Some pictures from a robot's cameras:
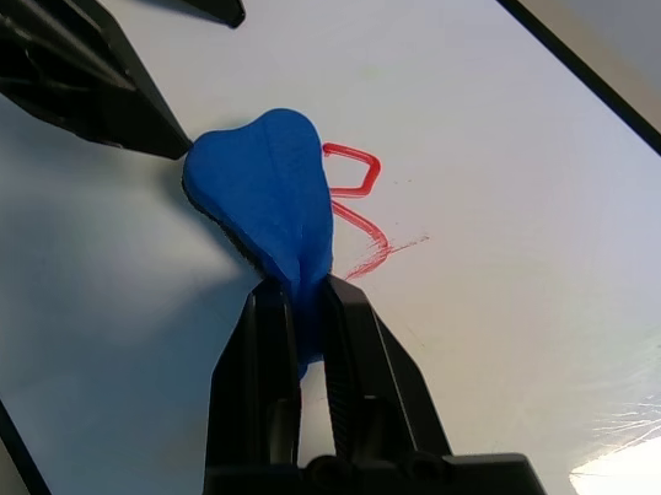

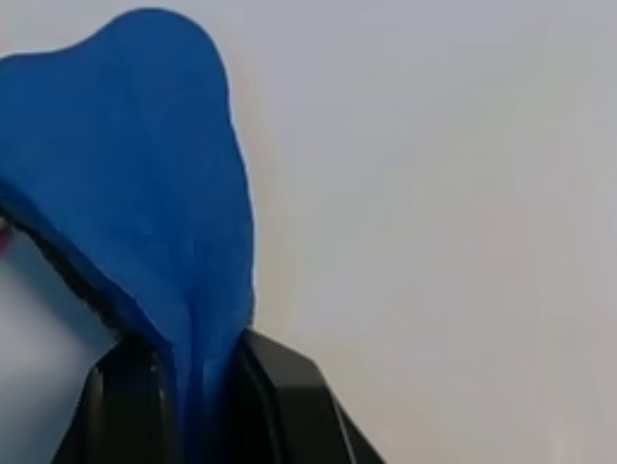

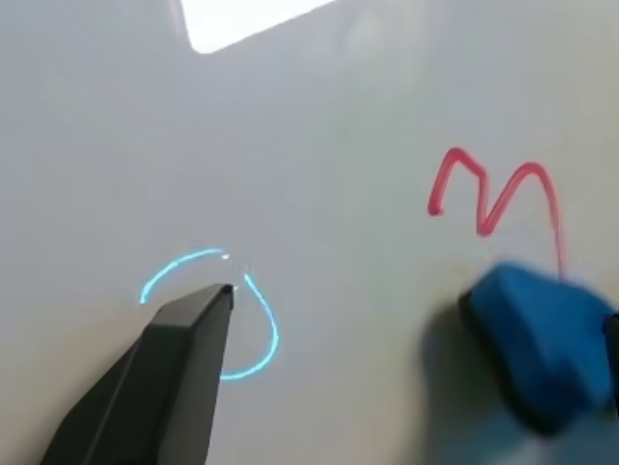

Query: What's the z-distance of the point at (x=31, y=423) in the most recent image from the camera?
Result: Roughly 130 millimeters from the viewpoint.
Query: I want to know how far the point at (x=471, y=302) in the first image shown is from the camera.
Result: About 176 millimeters from the camera.
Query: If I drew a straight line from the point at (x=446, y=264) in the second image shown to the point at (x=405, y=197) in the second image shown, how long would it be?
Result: ~15 millimeters
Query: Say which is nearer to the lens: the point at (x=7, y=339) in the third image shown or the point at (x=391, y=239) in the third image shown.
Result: The point at (x=7, y=339) in the third image shown is closer to the camera.
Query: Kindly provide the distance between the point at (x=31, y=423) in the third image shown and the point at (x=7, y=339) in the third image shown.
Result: I'd say 17 millimeters.
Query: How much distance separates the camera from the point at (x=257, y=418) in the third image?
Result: Somewhere near 150 millimeters.
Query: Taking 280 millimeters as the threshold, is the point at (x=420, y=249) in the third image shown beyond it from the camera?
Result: Nope
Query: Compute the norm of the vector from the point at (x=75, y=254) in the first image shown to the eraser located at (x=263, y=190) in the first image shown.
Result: About 84 millimeters, straight-line.
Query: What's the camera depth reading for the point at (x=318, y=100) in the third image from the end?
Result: That's 193 millimeters.
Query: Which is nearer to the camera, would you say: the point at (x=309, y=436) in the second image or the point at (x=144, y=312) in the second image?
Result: The point at (x=309, y=436) in the second image is nearer.
